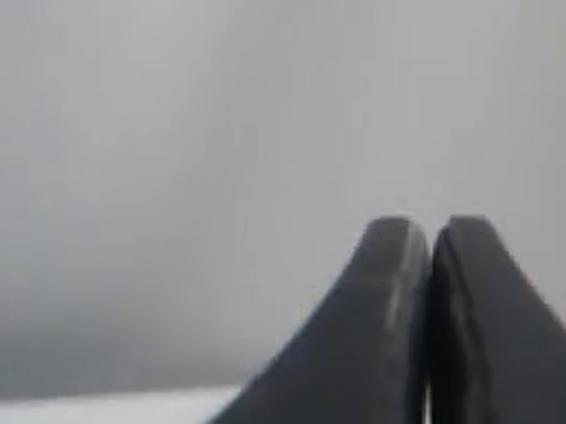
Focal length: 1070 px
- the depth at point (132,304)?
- 0.780m.
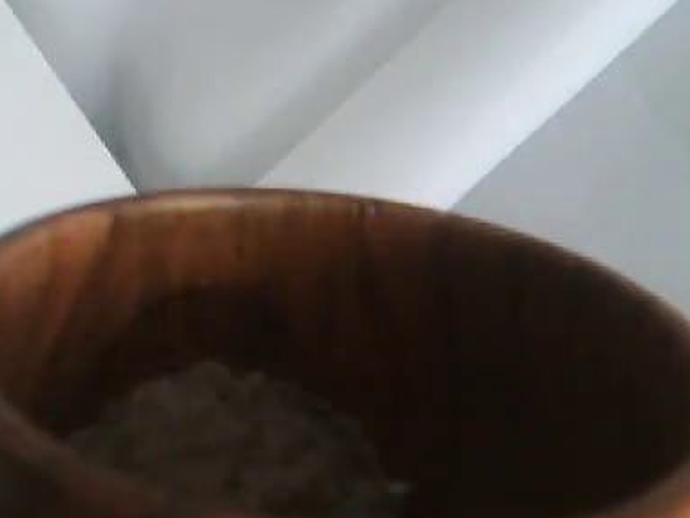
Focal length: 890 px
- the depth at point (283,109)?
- 0.446m.
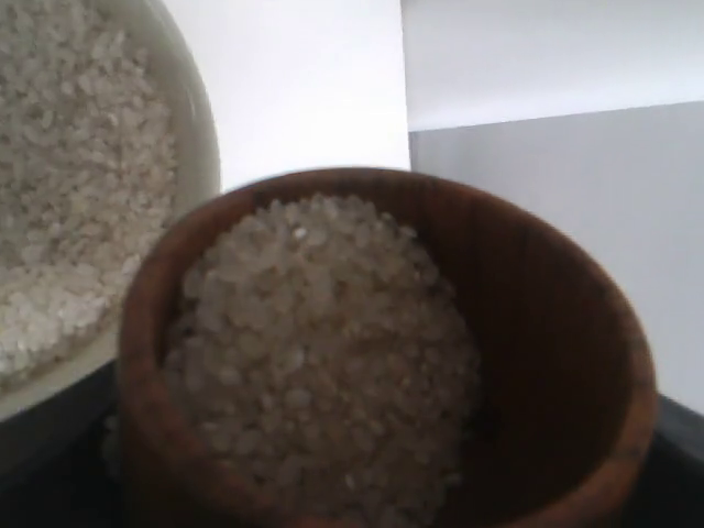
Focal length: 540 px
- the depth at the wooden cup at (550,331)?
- 0.098m.
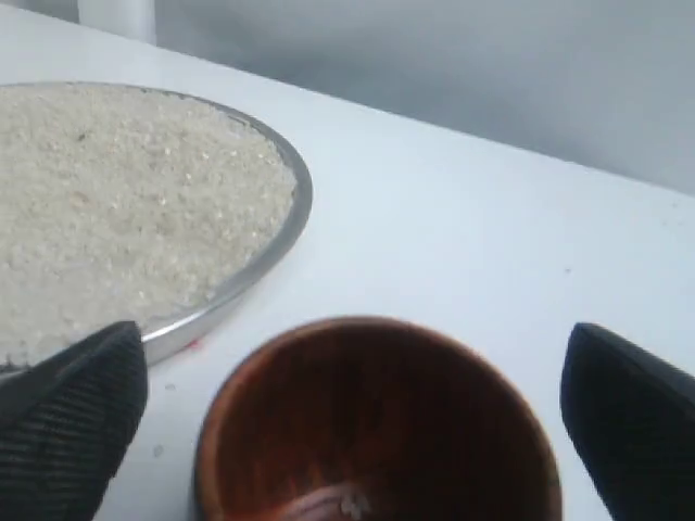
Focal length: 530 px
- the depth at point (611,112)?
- 0.410m.
